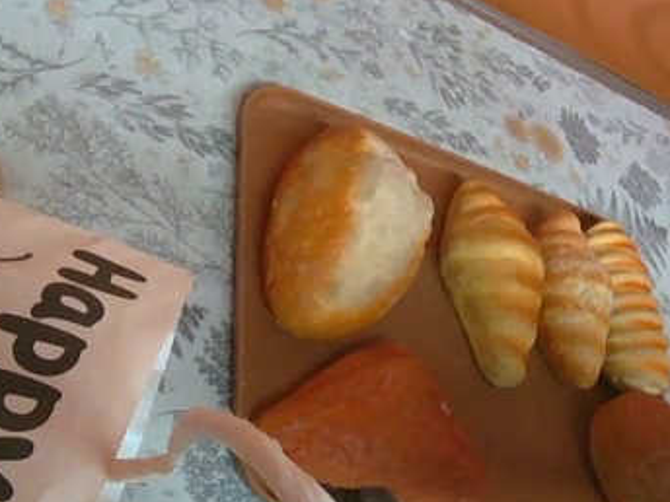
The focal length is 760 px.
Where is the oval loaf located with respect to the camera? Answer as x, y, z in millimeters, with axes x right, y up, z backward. [9, 14, -411]
